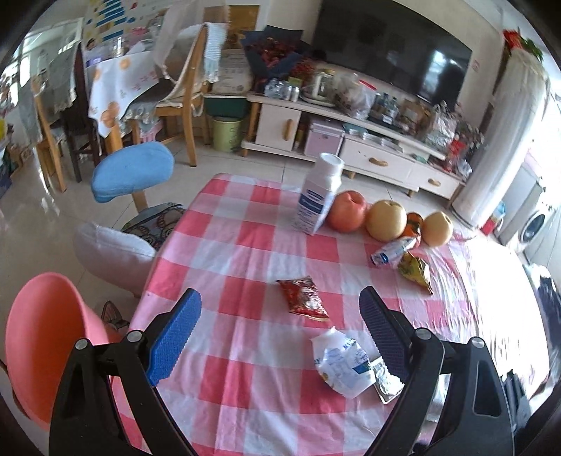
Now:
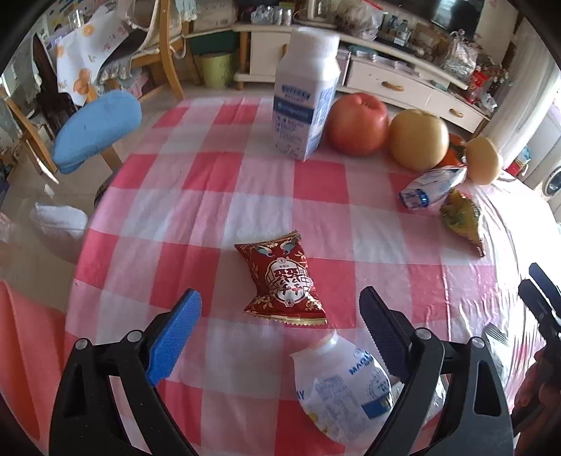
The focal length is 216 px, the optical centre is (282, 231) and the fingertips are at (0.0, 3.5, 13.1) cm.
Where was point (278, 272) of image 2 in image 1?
[305, 292]
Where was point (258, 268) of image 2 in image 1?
[293, 291]
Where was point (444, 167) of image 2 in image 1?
[402, 238]
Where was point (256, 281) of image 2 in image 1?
[289, 300]
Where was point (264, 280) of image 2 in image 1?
[296, 298]
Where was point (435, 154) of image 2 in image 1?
[396, 230]
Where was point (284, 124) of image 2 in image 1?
[304, 212]
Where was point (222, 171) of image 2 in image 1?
[262, 236]
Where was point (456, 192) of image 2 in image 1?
[408, 253]
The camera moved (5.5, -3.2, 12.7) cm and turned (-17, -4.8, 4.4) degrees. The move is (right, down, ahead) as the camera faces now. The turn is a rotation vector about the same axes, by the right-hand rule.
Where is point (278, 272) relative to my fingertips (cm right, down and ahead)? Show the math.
Match in image 1: (305, 292)
Lens distortion: small
Without the rotation = (305, 292) rotated by (17, 4.8, -4.4) degrees = (325, 224)
Parallax in y = 224 - 272 = -48 px
Pixels from centre = 224 - 231 = -7 px
Depth = (focal length × move down - pixels from centre × move ahead) / parallax = (216 × (-3.2) - (-7) × 12.7) / (-48) = (-691.2 - (-88.9)) / (-48) = -602.3 / (-48) = 12.5 cm
Right of the camera = (x - centre x) × depth / focal length = (278 - 282) × 12.5 / 216 = -0.2 cm
Down from the camera = (y - centre y) × depth / focal length = (272 - 231) × 12.5 / 216 = 2.4 cm
Offset = (right, down, depth) - fingertips = (-0.2, 2.4, 12.5) - (0.0, 3.5, 13.1) = (-0.2, -1.1, -0.6) cm
Between the fingers? maybe
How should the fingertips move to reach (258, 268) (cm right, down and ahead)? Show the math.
Match in image 1: (293, 291)
Lens distortion: small
Without the rotation = (293, 291) rotated by (17, 4.8, -4.4) degrees = (313, 224)
Parallax in x = 313 - 258 = 55 px
Pixels from centre = 313 - 282 = 31 px
Depth = (focal length × move right - pixels from centre × move ahead) / parallax = (216 × 5.5 - 31 × 12.7) / 55 = (1188 - 393.7) / 55 = 794.3 / 55 = 14.4 cm
Right of the camera = (x - centre x) × depth / focal length = (258 - 282) × 14.4 / 216 = -1.6 cm
Down from the camera = (y - centre y) × depth / focal length = (268 - 231) × 14.4 / 216 = 2.5 cm
Offset = (right, down, depth) - fingertips = (-1.6, 2.5, 14.4) - (0.0, 3.5, 13.1) = (-1.6, -1.0, 1.3) cm
Between the fingers? no
